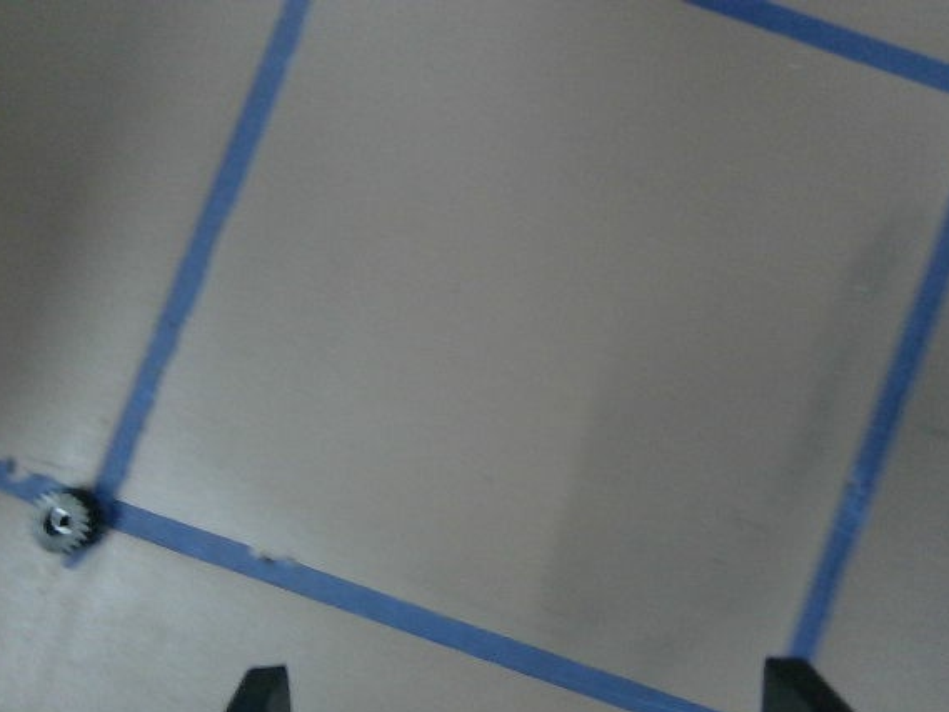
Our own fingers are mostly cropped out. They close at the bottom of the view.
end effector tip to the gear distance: 7.3 inches.
